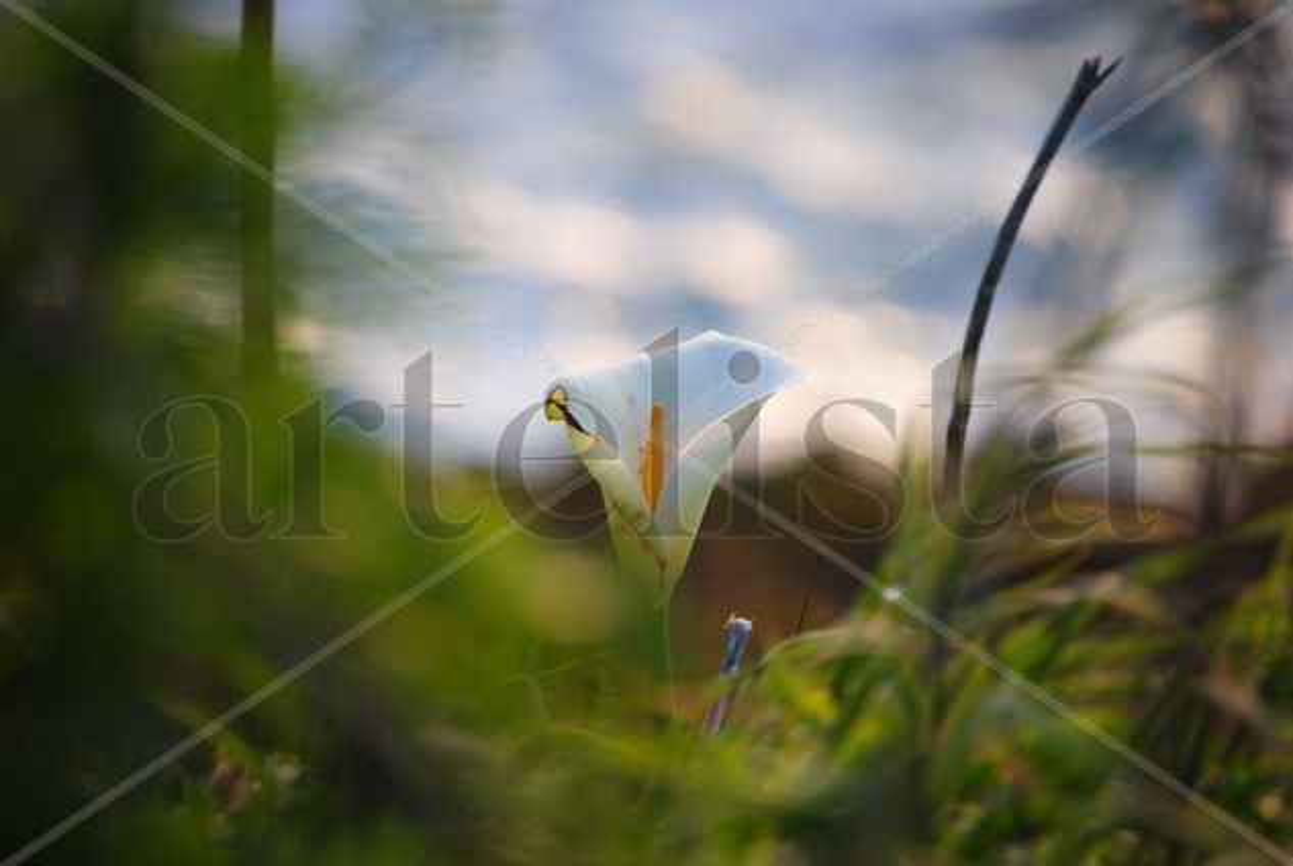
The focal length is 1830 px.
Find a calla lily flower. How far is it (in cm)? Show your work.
Pixel: (664, 442)
Endpoints: (621, 566), (713, 331)
Size in the image = √((713 - 621)² + (566 - 331)²) = 252 px
Real size ≈ 13.7 cm
Distance from the camera = focal length × real size / size in the image = 1830 × 13.7 / 252 = 99.5 cm
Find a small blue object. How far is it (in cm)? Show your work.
Pixel: (730, 666)
Endpoints: (711, 734), (742, 617)
Size in the image = √((742 - 711)² + (734 - 617)²) = 121 px
Real size ≈ 5.7 cm
Distance from the camera = focal length × real size / size in the image = 1830 × 5.7 / 121 = 86.2 cm
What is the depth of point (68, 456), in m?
0.54
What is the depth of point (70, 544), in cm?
53.9
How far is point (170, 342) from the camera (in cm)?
55.9
